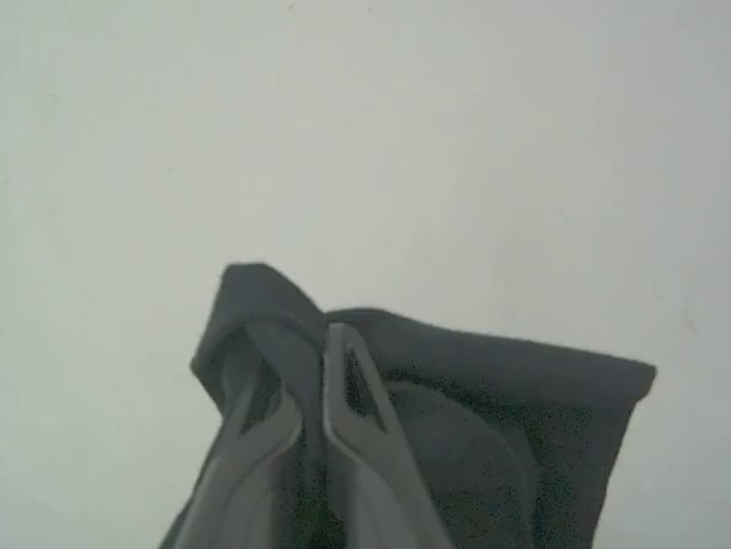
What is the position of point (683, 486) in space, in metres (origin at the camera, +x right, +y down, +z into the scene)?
(0.250, 0.167, 0.475)

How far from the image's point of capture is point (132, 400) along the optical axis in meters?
0.523

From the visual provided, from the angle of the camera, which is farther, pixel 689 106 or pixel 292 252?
pixel 292 252

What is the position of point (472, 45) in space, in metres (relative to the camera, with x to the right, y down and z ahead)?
(0.063, -0.135, 0.347)

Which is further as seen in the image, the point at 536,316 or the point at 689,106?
the point at 536,316

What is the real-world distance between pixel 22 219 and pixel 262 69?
238mm

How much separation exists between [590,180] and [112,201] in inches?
13.17

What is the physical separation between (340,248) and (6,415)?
39.8 cm

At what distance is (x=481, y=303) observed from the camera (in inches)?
16.71

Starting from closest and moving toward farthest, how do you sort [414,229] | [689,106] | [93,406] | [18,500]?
1. [689,106]
2. [414,229]
3. [93,406]
4. [18,500]

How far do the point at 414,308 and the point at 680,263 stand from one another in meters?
0.177

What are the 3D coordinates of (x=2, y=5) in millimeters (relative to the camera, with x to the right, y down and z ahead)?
(-244, -181, 372)

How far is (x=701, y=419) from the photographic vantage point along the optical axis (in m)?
0.444

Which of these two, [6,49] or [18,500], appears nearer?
[6,49]

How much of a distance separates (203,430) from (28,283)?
0.198m

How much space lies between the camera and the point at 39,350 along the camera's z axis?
0.511m

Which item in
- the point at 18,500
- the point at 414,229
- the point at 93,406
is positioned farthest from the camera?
the point at 18,500

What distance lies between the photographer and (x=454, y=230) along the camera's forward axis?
40.1cm

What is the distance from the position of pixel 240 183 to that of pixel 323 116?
0.255 feet

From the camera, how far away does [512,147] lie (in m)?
0.370

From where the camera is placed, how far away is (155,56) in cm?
37.5

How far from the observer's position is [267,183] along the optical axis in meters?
0.405

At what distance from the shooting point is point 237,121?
15.24 inches
